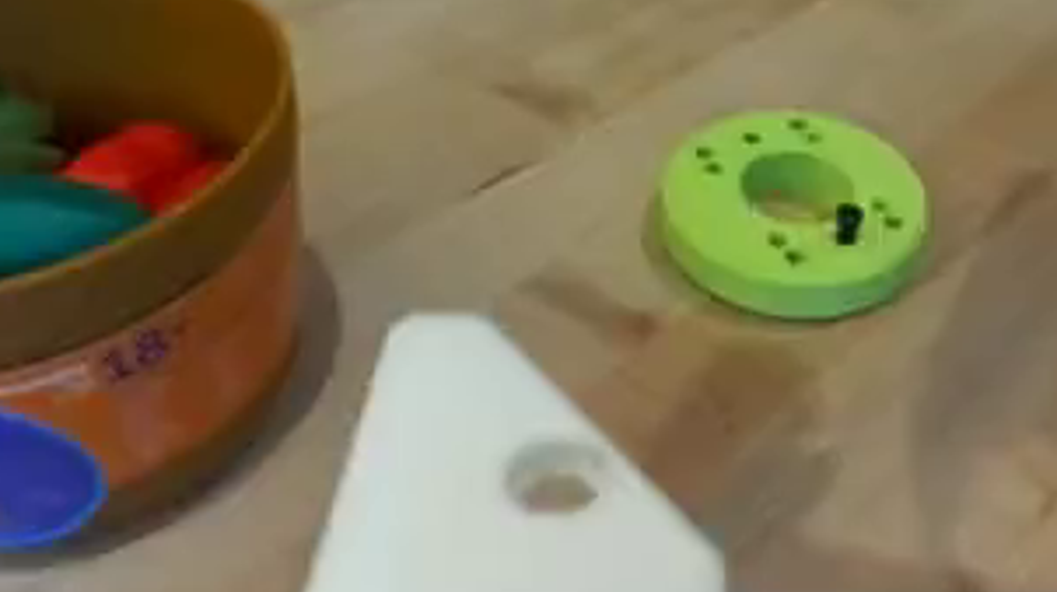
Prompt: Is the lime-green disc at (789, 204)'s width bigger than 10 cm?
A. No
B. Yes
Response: A.

